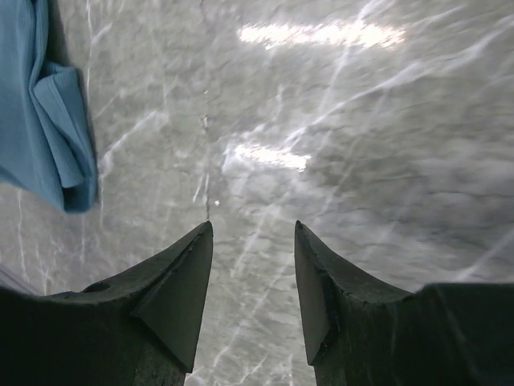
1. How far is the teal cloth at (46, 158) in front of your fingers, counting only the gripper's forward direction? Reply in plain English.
I'd say 0.123 m.
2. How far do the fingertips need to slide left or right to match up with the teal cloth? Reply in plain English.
0.195 m left to line up with the teal cloth.
